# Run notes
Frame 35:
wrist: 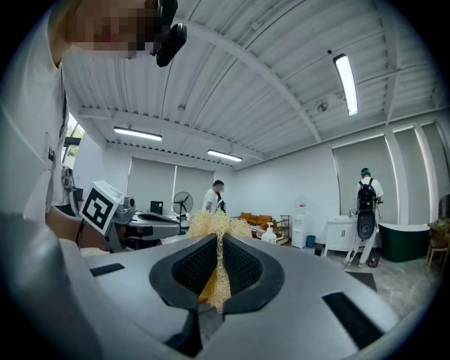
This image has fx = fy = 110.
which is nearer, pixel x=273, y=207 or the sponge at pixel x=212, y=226 sponge at pixel x=212, y=226
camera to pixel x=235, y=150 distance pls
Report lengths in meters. 2.84
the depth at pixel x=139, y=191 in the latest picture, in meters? 2.91
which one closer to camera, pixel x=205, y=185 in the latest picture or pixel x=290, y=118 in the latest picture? pixel x=290, y=118 in the latest picture
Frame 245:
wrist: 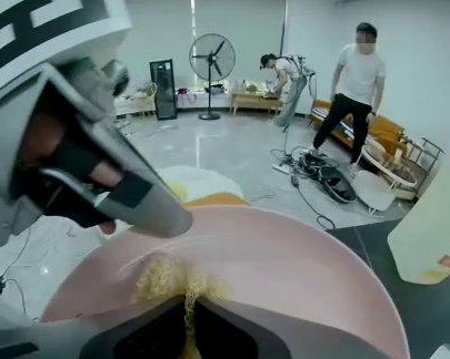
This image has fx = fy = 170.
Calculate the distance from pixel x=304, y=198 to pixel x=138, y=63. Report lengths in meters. 3.40
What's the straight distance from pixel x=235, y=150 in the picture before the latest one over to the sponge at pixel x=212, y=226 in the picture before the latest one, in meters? 2.89
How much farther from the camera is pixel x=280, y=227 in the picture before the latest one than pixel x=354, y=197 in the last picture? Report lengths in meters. 1.34
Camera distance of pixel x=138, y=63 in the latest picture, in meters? 2.61
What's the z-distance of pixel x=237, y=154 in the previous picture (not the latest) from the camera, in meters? 3.69
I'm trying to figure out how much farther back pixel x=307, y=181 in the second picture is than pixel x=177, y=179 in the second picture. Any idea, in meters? 0.47
